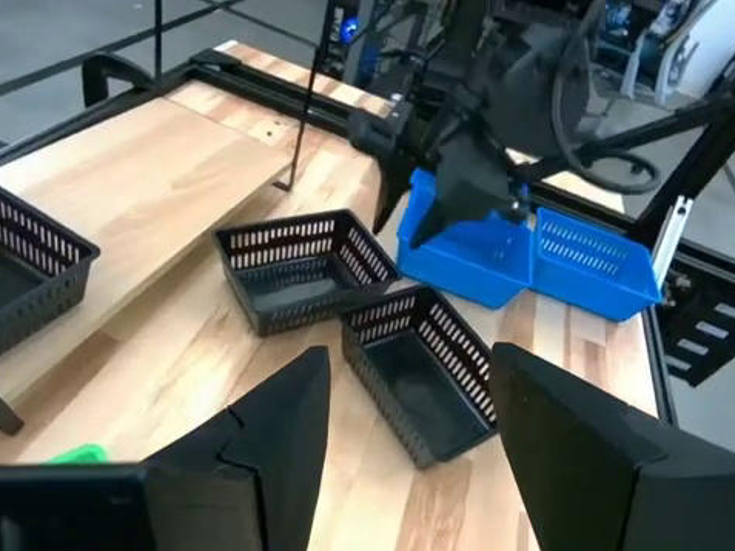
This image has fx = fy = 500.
the spot at pixel column 641, row 457 depth ... 5.9cm
depth of the spot at pixel column 70, row 82 ... 225.8cm
the spot at pixel column 726, row 66 depth from viewpoint ... 360.5cm
distance from camera to the spot at pixel column 157, row 283 ... 47.1cm
